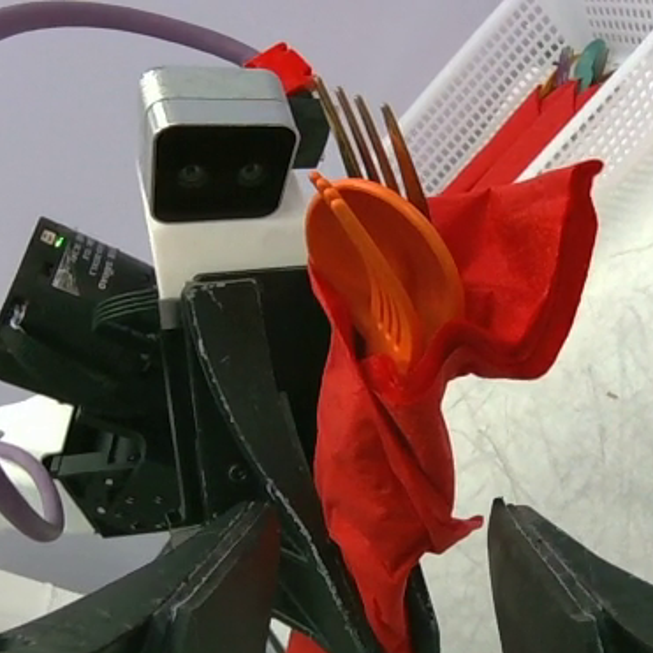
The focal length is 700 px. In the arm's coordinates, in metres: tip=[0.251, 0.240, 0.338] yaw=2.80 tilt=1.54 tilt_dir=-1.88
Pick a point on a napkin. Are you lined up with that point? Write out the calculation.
Napkin: at (416, 439)
Going straight down, the gripper lands at: (429, 543)
Error right in the picture ≈ 0.012 m
Error up in the picture ≈ 0.013 m
Picture right, in the arm's axes = (cos(yaw), sin(yaw)) = (cos(2.80), sin(2.80)) = (-0.942, 0.335)
Picture up, in the arm's axes = (-sin(yaw), cos(yaw)) = (-0.335, -0.942)
Move = error right × picture right + error up × picture up = 0.012 × (-0.942, 0.335) + 0.013 × (-0.335, -0.942) = (-0.016, -0.008) m
Target = tip + move = (0.251, 0.240) + (-0.016, -0.008) = (0.235, 0.232) m
Length of the move = √((-0.016)² + (-0.008)²) = 0.018 m
Lined up (within 0.02 m)? 0.018 < 0.02, so yes
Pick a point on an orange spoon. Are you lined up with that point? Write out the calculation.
Orange spoon: at (386, 282)
Going straight down, the gripper lands at: (429, 543)
Error right in the picture ≈ 0.027 m (measured in the arm's xy plane; from this camera angle, the point appears left of the landing spot)
Error up in the picture ≈ 0.030 m
Picture right, in the arm's axes = (cos(yaw), sin(yaw)) = (cos(2.80), sin(2.80)) = (-0.942, 0.335)
Picture up, in the arm's axes = (-sin(yaw), cos(yaw)) = (-0.335, -0.942)
Move = error right × picture right + error up × picture up = 0.027 × (-0.942, 0.335) + 0.030 × (-0.335, -0.942) = (-0.035, -0.019) m
Target = tip + move = (0.251, 0.240) + (-0.035, -0.019) = (0.216, 0.221) m
Length of the move = √((-0.035)² + (-0.019)²) = 0.040 m
Lined up (within 0.02 m)? 0.040 ≥ 0.02, so no
